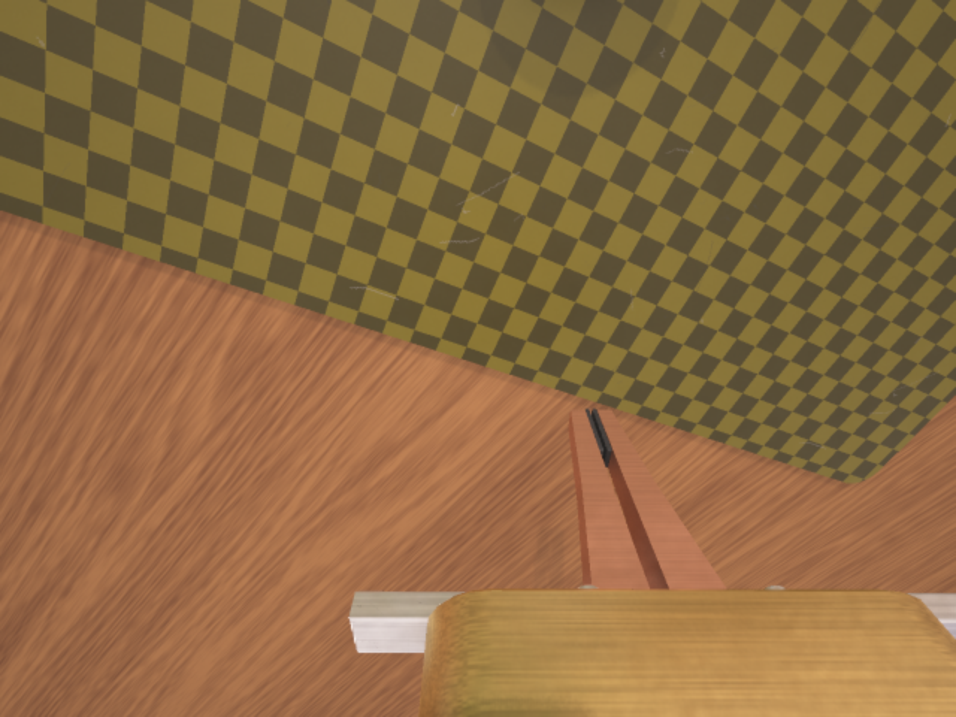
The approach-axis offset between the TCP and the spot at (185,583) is 1.3 centimetres.
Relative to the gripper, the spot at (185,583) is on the left.
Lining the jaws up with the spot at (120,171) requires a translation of 14.0 centimetres to the left and 7.2 centimetres up.
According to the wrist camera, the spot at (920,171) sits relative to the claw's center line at 6.7 centimetres up.
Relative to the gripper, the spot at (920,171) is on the right.
